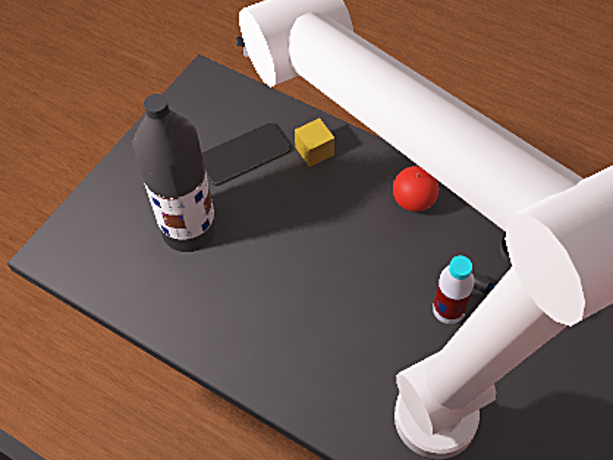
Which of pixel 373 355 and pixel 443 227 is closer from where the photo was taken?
pixel 373 355

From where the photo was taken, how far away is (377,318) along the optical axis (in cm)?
123.4

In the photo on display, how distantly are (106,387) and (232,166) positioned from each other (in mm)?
990

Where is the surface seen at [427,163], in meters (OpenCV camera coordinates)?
(0.099, -0.055, 0.675)

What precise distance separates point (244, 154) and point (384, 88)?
2.272 ft

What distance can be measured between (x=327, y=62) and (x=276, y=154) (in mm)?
616

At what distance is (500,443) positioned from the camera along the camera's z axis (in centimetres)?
113.5

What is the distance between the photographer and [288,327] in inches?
48.42

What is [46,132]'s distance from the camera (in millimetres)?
2560

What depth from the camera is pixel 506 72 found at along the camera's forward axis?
8.682 feet

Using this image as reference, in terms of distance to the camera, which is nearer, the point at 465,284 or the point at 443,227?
the point at 465,284

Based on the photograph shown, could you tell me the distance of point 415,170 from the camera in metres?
1.29

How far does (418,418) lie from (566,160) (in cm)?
161.6

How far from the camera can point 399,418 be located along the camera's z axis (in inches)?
44.14

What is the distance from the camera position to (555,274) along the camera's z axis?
0.56m

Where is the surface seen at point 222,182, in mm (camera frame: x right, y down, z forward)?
(-138, -78, 1359)

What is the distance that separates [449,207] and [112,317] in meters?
0.55

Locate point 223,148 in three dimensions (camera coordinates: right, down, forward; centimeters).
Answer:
(-13.9, -13.7, 139.1)

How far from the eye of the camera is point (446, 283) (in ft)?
3.75

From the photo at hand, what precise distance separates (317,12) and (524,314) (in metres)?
0.37
